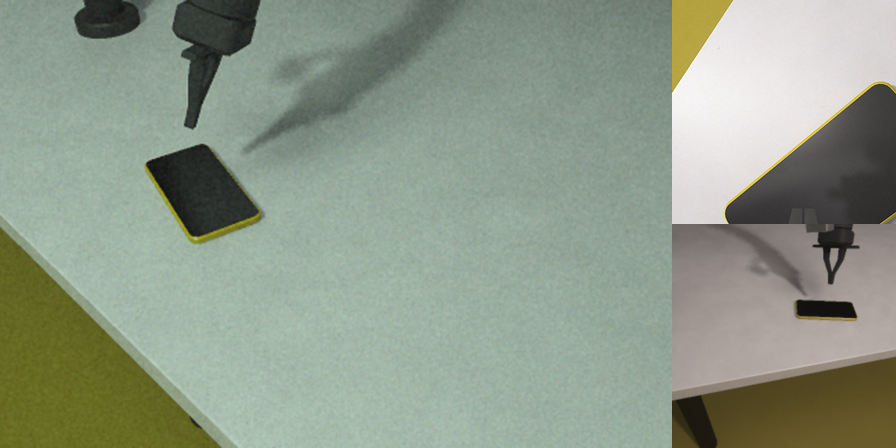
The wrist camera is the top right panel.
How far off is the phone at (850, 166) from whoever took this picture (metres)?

0.172 metres

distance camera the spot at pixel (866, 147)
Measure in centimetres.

17.0 centimetres

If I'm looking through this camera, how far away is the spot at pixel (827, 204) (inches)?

6.9 inches

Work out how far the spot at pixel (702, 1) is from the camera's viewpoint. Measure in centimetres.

143.0 centimetres

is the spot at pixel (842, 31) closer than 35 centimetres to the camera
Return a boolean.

true

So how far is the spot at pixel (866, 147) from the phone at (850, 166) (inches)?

0.6 inches

